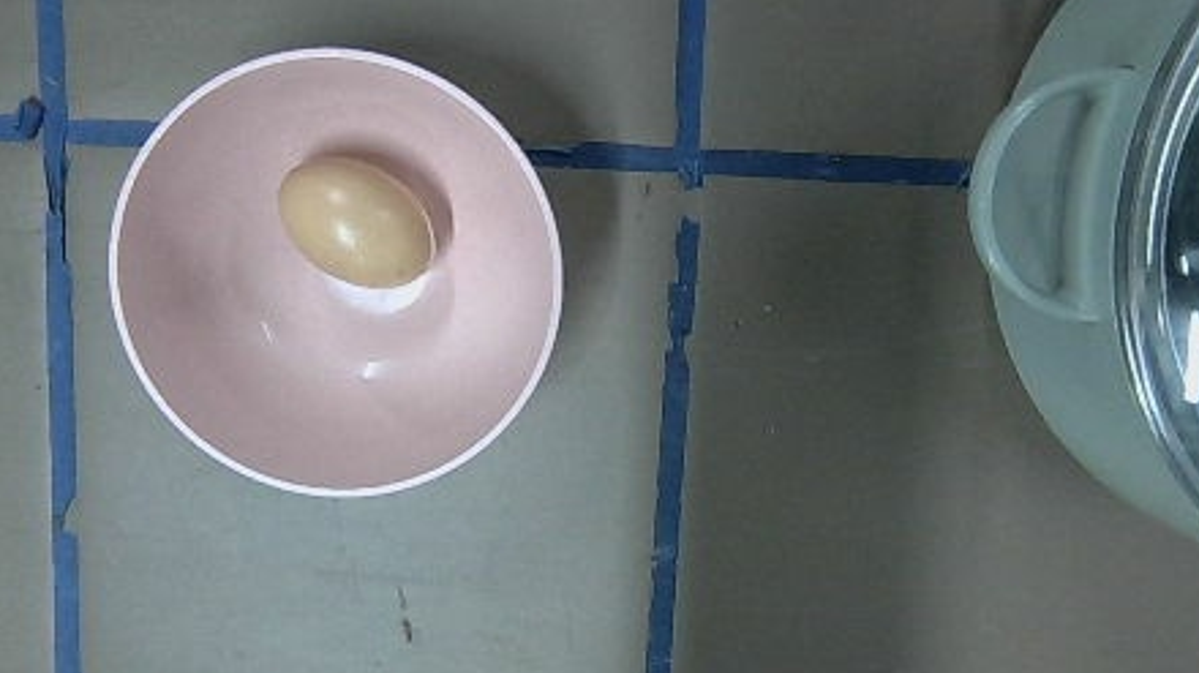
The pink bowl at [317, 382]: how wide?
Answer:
15.0 centimetres
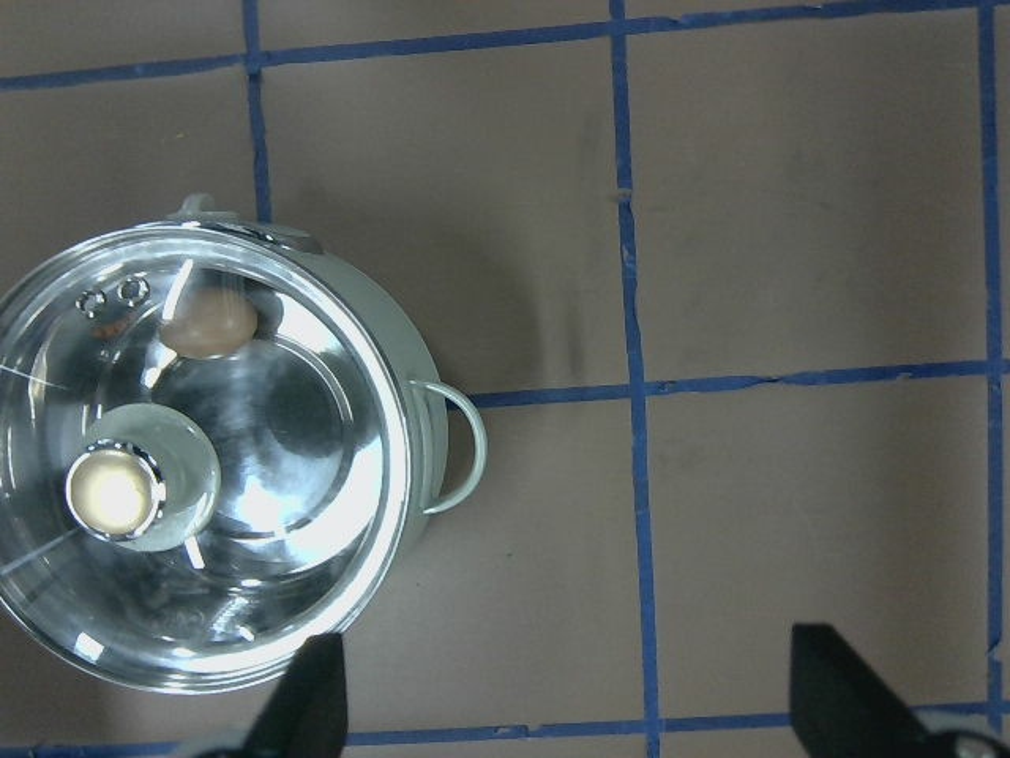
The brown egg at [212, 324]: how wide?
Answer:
5.2 centimetres
